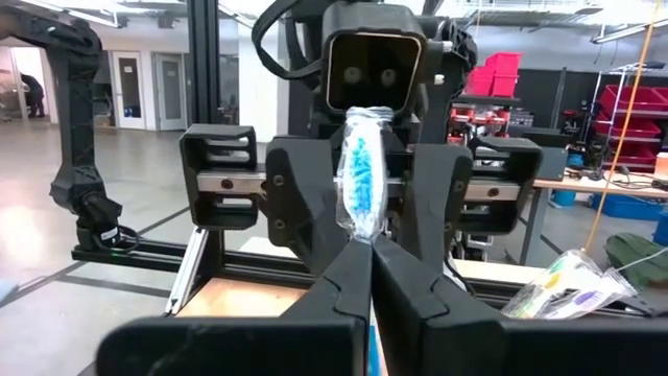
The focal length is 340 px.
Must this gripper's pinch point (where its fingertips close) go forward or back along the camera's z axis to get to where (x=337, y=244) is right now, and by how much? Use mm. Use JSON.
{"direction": "forward", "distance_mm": 18}

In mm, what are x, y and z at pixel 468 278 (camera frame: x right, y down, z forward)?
(238, 159, 602)

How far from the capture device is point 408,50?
6.35 inches

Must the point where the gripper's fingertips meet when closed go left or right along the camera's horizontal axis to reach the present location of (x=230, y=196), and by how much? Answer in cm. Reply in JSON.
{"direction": "left", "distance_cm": 6.7}

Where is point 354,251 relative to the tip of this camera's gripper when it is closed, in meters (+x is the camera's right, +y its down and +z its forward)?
(-0.006, -0.002, -0.019)

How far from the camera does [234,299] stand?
1.776ft

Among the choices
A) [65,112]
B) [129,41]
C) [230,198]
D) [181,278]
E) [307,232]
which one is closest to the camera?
[307,232]

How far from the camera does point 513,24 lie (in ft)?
14.372

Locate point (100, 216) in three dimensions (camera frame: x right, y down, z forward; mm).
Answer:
(-429, 49, 610)

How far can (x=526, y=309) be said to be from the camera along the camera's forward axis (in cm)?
35.7

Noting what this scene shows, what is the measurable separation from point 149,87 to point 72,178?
16.354ft

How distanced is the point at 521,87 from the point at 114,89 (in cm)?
557.4

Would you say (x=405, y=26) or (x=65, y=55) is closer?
(x=405, y=26)

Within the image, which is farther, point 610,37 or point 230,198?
point 610,37

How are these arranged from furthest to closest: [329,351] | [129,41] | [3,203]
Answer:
[129,41] > [3,203] > [329,351]

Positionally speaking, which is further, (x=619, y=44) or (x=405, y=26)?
(x=619, y=44)

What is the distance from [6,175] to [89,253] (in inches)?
172.90

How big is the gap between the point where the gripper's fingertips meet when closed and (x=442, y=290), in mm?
43

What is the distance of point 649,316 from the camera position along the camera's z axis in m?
0.515

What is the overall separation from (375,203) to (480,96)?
2.098 m

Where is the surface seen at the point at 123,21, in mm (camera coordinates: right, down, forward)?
(-2927, -2324, 4602)

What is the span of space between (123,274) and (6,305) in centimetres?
52.0

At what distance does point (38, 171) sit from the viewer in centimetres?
385.5

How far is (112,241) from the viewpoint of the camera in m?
0.635

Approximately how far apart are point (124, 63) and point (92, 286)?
3.991 m

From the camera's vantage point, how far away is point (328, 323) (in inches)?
1.36

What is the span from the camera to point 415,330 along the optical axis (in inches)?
2.44
